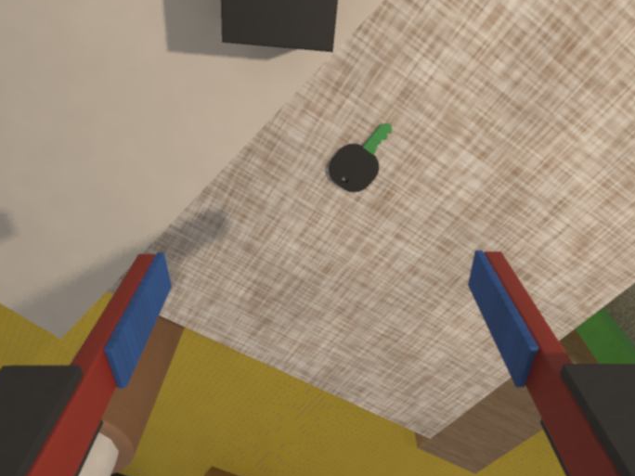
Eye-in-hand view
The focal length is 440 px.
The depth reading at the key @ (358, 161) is 256 mm.
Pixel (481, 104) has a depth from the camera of 241 mm.
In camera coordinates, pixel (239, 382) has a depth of 1677 mm.
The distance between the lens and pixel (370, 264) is 297 mm.
